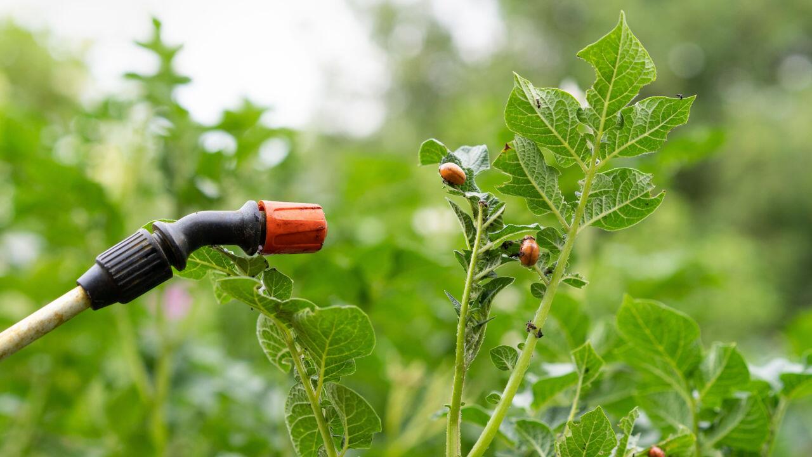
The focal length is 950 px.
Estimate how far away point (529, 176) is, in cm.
37.7
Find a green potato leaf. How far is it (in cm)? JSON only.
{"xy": [615, 73], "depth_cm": 36.1}
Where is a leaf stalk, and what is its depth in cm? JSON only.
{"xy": [460, 353], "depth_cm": 35.6}
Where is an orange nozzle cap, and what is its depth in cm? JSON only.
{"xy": [293, 227], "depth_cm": 35.7}
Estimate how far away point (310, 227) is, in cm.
35.7
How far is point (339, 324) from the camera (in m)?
0.35
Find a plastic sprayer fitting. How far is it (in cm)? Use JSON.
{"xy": [196, 234], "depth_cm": 35.1}
